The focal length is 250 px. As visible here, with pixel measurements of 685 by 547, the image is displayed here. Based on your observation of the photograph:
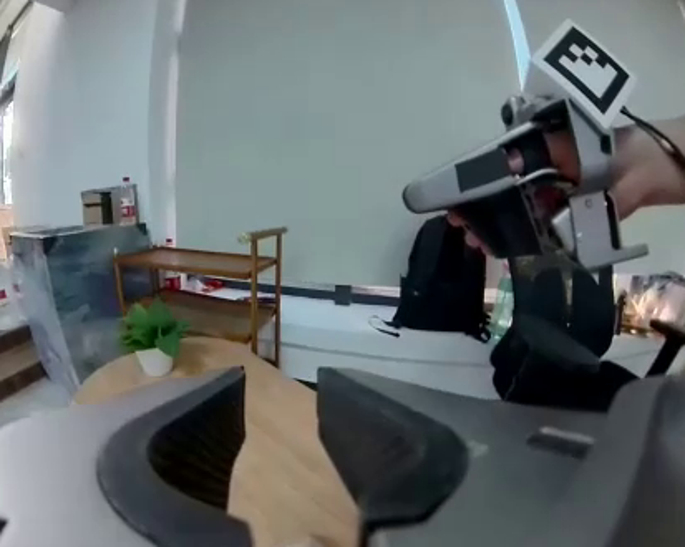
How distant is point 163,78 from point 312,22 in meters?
0.836

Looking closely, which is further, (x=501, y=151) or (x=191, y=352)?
(x=191, y=352)

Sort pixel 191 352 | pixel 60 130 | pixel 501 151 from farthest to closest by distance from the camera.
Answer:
pixel 60 130 > pixel 191 352 > pixel 501 151

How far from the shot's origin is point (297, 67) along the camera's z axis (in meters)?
0.934

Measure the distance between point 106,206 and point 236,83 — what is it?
94.1 cm

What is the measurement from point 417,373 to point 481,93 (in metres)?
1.252

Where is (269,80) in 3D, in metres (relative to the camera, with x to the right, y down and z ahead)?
(-0.308, -0.922, 0.954)

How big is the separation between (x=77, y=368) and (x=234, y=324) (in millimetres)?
728

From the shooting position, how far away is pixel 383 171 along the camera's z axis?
41.67 inches

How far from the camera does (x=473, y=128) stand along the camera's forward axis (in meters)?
0.979

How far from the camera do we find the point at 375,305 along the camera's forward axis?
1309 mm

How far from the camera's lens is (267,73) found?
94.4 cm

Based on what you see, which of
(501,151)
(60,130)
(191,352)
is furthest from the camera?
(60,130)

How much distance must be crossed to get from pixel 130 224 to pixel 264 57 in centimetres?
106.0

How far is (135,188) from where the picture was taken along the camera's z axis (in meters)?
0.943

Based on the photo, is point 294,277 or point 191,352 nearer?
point 191,352

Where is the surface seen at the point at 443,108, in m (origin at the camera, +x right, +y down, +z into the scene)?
(0.473, -0.698, 0.964)

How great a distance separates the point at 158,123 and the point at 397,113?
1179 mm

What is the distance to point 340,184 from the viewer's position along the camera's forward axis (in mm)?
1085

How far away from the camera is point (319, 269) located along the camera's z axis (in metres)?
1.197

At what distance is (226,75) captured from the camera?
37.27 inches

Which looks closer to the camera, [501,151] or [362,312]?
[501,151]

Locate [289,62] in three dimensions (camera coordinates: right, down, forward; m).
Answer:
(-0.203, -0.995, 0.926)
